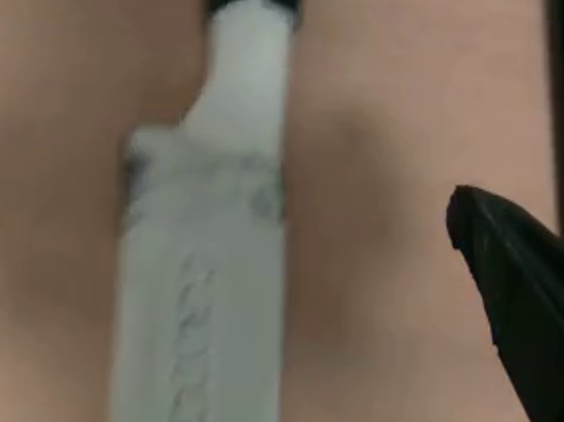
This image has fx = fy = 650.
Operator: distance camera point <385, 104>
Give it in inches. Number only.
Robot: 7.0
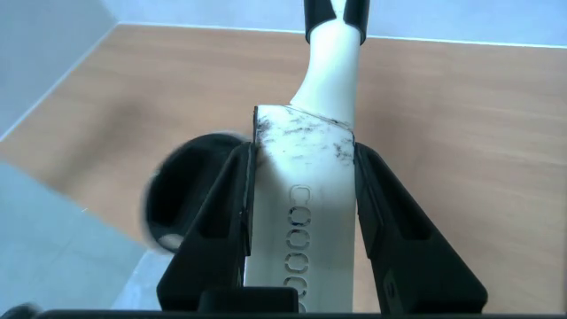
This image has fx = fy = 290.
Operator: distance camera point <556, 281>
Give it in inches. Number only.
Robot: 12.6
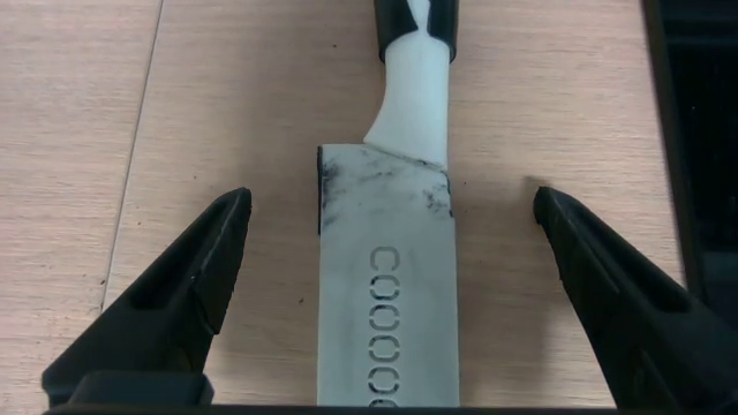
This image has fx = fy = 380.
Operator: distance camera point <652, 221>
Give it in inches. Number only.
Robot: 5.0
